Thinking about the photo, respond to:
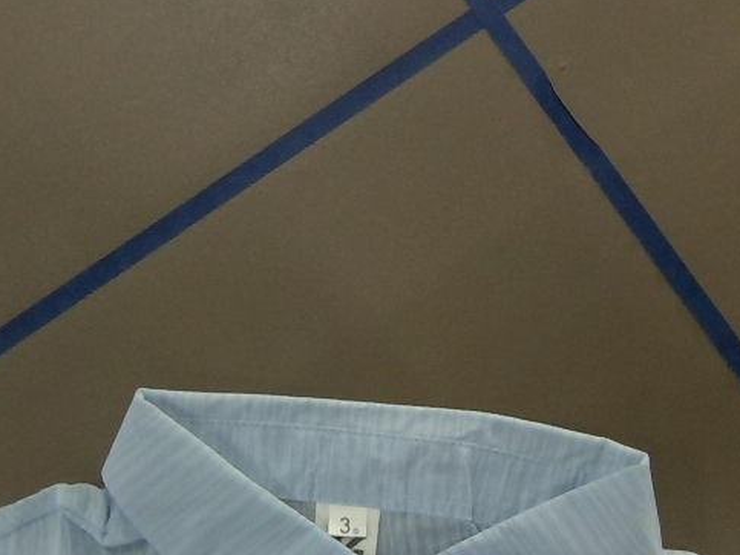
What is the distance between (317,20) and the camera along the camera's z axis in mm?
304

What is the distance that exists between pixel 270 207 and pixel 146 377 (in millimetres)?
86

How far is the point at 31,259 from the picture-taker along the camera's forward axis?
287 millimetres

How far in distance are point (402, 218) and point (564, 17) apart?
10.8cm

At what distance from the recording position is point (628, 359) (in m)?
0.29

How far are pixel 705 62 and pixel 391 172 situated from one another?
0.448ft

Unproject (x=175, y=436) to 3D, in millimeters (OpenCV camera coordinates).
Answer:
(-77, 63, 275)

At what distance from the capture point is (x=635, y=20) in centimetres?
30.5

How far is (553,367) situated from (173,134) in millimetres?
183

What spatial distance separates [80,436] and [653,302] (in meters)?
0.24

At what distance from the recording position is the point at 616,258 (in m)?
0.29

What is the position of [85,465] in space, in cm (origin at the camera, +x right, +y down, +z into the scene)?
(-11.5, 7.6, 27.7)

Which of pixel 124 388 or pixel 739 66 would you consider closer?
pixel 124 388

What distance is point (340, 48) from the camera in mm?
302

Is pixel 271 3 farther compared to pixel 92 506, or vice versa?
pixel 271 3

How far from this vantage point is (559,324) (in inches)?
11.35

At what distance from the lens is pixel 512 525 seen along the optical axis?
26.7cm

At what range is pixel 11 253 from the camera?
287 millimetres

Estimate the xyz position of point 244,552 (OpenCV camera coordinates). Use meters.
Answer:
(-0.049, 0.108, 0.271)

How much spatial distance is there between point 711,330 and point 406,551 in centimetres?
14.9
